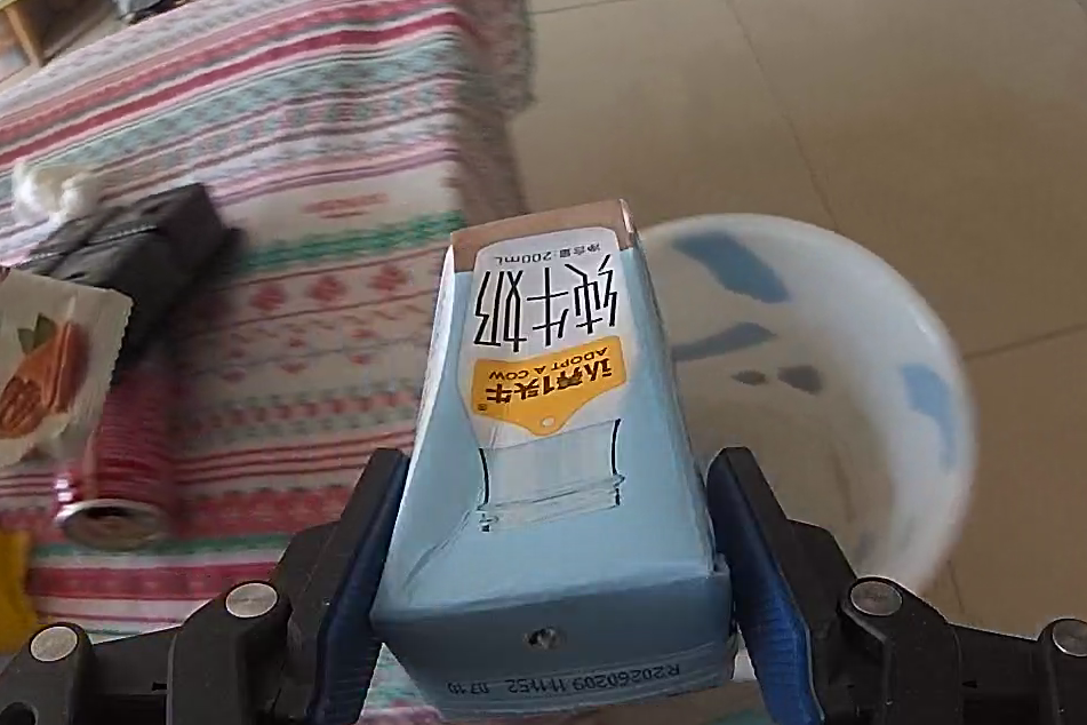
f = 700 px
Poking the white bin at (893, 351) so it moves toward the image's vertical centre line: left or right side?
Right
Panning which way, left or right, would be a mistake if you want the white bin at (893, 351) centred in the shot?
Left
